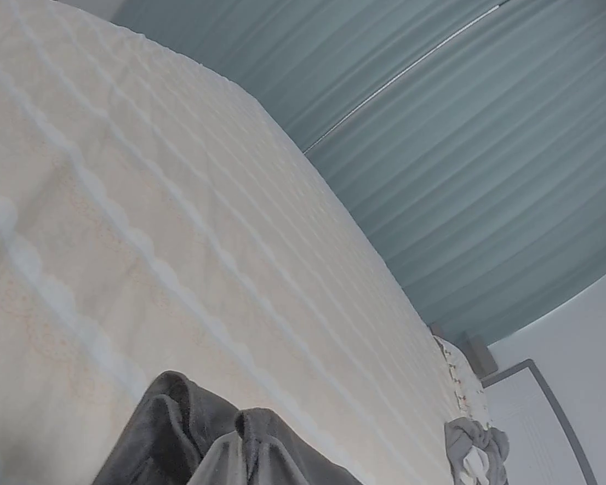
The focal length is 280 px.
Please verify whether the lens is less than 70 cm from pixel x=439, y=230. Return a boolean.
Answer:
false
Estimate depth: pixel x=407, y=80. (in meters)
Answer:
Its depth is about 1.412 m.
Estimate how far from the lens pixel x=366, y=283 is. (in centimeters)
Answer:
Around 70.7 cm.
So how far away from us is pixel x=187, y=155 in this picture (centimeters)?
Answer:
About 32.2 cm from the camera.
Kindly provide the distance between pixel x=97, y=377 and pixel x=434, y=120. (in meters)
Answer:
~1.719 m
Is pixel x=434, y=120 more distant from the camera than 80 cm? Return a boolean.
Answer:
true
